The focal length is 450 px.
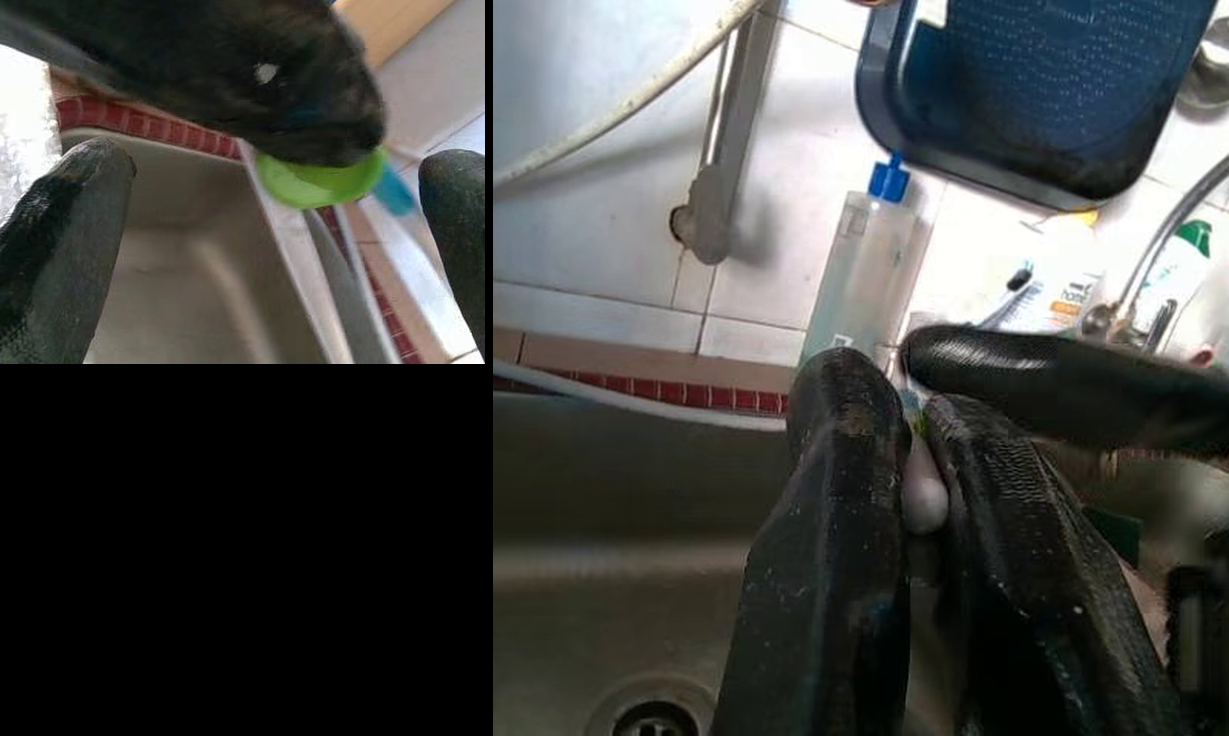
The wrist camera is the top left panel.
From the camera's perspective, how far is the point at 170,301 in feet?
1.551

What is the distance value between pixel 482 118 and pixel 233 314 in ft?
1.130

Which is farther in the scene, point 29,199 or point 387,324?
point 387,324

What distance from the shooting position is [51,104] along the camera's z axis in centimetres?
21.4

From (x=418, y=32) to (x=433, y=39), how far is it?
0.066 feet

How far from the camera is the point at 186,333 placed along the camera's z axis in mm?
463

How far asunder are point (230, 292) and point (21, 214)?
1.517 ft

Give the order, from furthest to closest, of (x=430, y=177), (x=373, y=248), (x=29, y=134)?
(x=373, y=248) → (x=29, y=134) → (x=430, y=177)

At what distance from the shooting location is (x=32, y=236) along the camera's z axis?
0.064 meters

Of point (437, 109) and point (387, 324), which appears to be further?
point (437, 109)

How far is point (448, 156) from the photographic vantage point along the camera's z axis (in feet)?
0.309

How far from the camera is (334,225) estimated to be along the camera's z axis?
1.554 ft

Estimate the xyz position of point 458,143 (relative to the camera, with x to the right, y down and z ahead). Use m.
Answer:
(0.237, -0.043, 0.483)

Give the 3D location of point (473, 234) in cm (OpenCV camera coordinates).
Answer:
(4.1, 0.9, 8.0)

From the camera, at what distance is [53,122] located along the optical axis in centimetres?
20.7

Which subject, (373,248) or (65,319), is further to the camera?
(373,248)

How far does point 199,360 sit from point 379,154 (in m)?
0.398

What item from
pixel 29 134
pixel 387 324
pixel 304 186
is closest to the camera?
pixel 304 186

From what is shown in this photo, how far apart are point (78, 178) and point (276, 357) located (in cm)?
45.1

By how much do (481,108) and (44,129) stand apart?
17.59 inches

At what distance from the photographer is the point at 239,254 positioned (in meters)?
0.511

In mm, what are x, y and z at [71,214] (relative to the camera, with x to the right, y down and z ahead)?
(-26, 5, 69)

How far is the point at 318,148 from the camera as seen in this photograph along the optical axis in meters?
0.096
